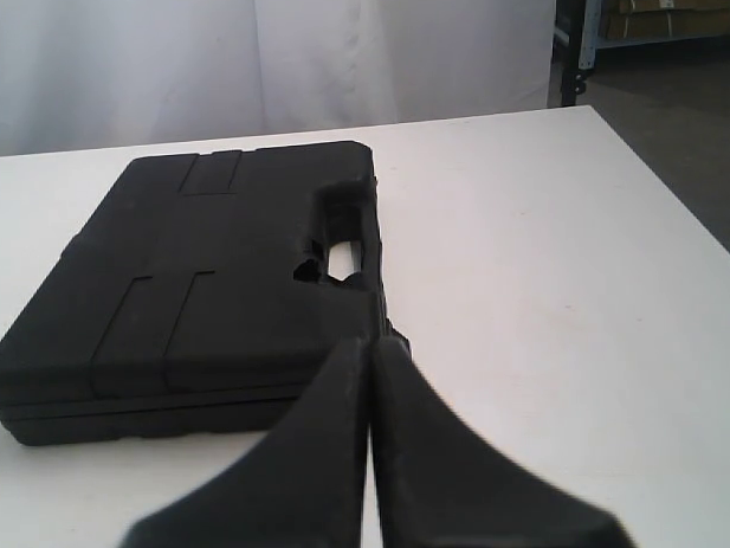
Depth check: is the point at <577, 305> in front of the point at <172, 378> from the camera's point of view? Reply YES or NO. NO.
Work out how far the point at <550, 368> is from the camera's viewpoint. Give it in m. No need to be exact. Approx. 0.36 m.
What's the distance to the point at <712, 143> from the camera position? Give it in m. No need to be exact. Approx. 2.39 m.
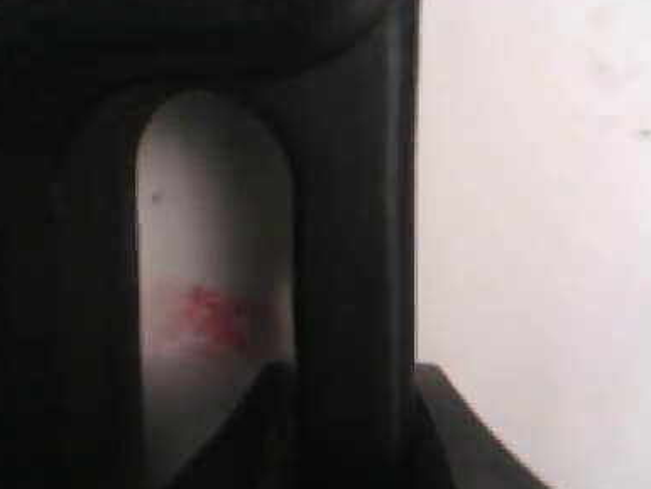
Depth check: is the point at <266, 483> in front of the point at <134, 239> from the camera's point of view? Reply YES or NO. YES.
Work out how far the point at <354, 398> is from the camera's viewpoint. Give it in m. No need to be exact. Approx. 0.09 m.
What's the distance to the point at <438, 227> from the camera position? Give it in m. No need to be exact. Approx. 0.14 m.
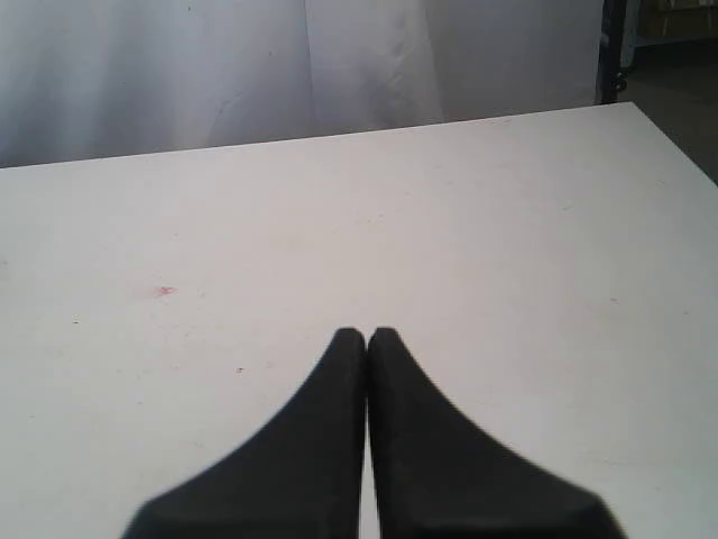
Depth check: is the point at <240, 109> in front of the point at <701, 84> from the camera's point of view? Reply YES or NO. YES.
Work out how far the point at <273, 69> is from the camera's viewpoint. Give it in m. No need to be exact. Approx. 0.77 m.
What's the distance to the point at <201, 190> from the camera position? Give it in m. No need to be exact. Approx. 0.61 m.
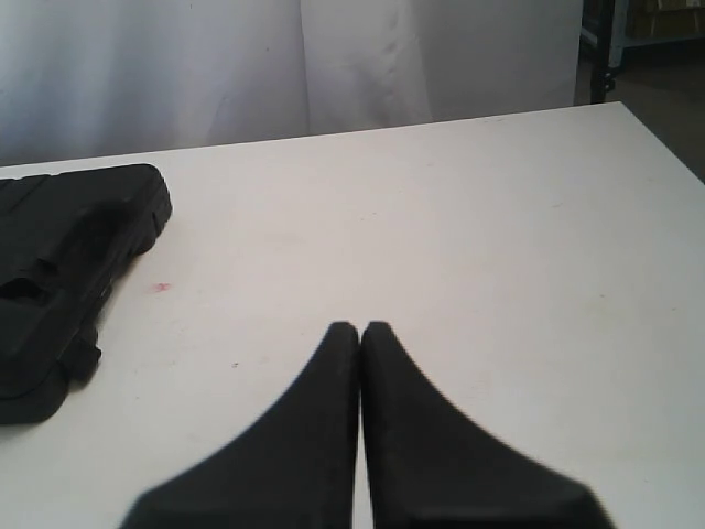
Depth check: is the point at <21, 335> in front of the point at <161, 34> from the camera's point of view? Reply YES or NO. YES.
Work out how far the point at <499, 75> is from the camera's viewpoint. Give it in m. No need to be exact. Approx. 0.78 m.
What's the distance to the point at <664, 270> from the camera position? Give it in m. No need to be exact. Approx. 0.40 m.
